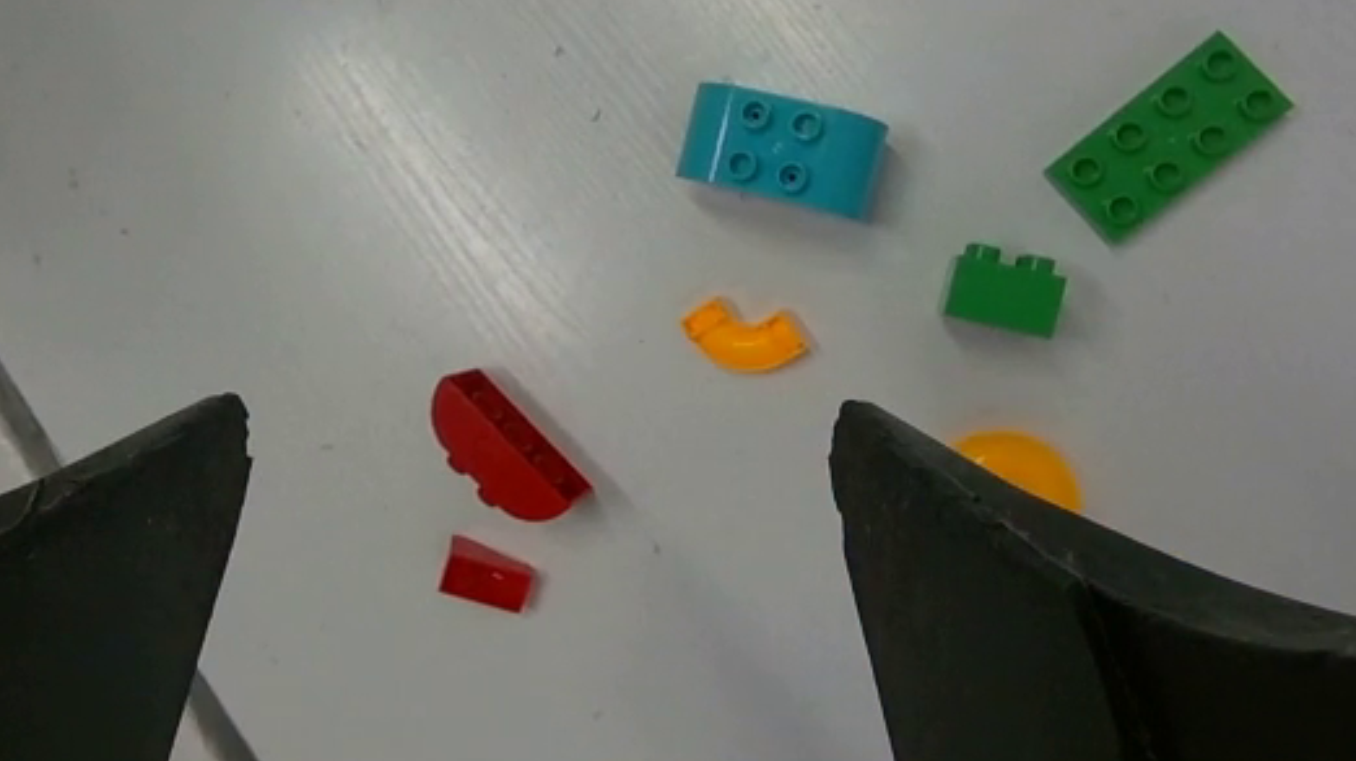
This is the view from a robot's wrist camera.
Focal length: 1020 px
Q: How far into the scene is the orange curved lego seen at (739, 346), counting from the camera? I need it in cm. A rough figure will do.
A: 35 cm
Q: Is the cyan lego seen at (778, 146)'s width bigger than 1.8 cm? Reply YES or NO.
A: YES
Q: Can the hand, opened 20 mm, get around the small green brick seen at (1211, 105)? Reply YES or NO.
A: NO
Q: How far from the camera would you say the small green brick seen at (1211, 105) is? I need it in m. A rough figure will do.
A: 0.31 m
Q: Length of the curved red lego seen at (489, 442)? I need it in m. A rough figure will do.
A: 0.06 m
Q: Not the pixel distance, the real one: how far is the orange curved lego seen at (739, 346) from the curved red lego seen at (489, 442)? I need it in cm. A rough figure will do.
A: 9 cm
